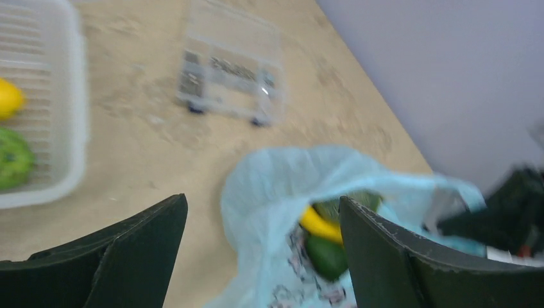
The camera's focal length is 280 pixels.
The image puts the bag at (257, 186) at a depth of 41.2 centimeters.
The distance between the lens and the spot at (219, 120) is 50.1 centimeters.
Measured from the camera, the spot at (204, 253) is 41.1 centimeters away.
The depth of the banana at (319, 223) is 47.9 centimeters.
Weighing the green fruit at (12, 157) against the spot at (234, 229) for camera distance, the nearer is the green fruit at (12, 157).
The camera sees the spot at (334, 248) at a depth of 46.8 centimeters.
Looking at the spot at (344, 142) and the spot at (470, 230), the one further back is the spot at (344, 142).
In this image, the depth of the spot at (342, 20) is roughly 76.6 centimeters.
